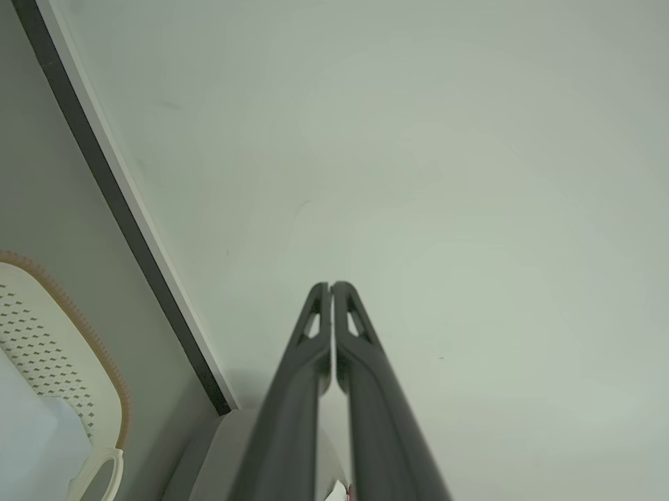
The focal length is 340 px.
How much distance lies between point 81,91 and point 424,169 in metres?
0.579

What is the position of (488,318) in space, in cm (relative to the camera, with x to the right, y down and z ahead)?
(31.9, 14.1, 70.3)

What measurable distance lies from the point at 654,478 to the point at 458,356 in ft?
2.524

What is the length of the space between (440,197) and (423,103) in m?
0.156

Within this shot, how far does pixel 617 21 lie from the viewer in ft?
1.532

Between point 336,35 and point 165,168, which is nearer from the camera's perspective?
point 336,35

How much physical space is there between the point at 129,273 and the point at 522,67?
2.530ft

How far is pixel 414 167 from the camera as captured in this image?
57.5 cm

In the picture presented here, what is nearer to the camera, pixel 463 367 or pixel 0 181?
pixel 0 181

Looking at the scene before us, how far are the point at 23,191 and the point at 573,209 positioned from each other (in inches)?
34.67

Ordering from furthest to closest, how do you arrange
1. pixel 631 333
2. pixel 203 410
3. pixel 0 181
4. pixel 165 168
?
pixel 203 410 > pixel 631 333 > pixel 165 168 > pixel 0 181

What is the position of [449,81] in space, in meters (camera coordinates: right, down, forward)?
(0.171, -0.252, 0.516)

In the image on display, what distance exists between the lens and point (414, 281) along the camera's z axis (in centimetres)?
67.5

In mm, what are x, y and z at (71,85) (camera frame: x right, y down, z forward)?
(-433, -274, 539)

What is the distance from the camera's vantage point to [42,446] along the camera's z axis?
1.271 ft

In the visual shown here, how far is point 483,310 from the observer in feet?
2.279

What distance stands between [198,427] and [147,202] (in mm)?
559

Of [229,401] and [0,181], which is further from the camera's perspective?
[229,401]

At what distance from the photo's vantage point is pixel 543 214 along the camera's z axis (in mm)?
599

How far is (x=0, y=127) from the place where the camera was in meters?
0.455

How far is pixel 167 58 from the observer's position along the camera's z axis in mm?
522

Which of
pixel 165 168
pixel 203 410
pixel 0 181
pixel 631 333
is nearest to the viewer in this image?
pixel 0 181

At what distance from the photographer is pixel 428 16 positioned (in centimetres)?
48.2
